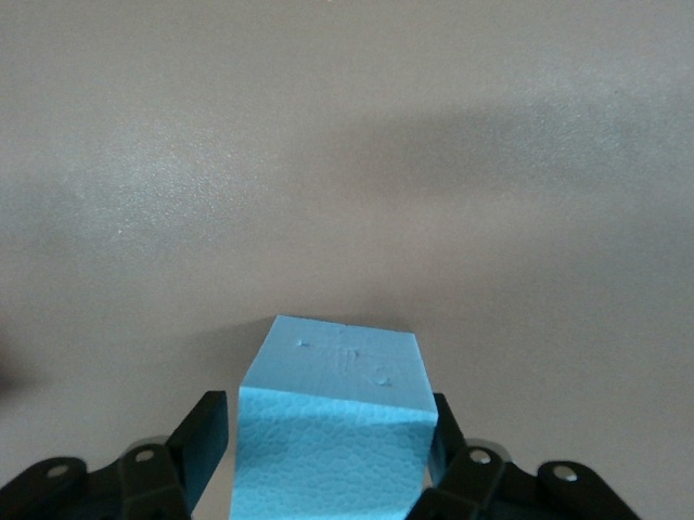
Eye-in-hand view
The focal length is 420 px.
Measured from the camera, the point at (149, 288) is 0.181 metres away.
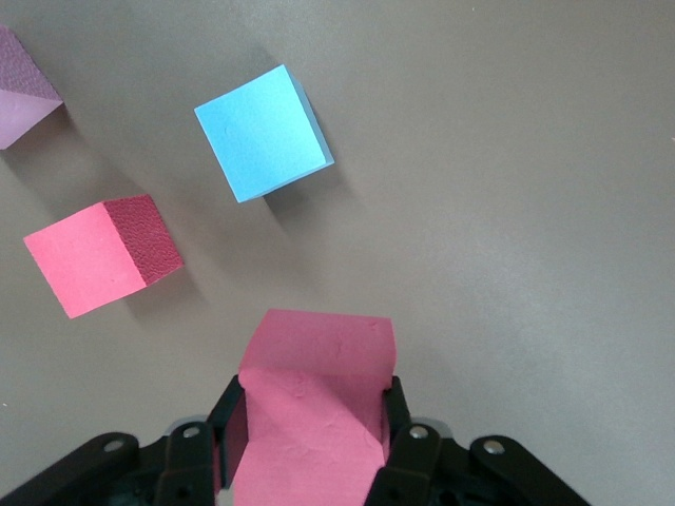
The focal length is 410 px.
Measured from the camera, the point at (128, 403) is 0.352 metres away.
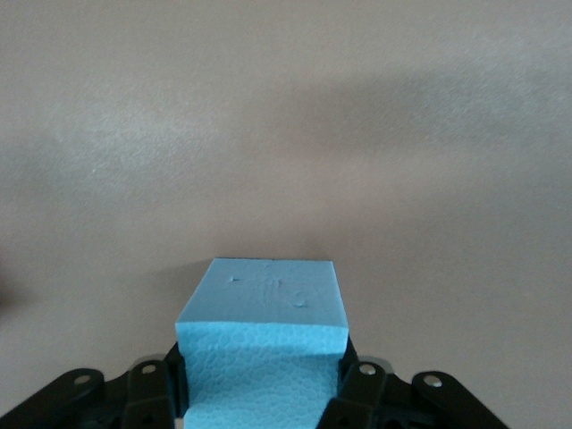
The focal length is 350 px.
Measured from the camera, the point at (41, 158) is 0.168 metres away.
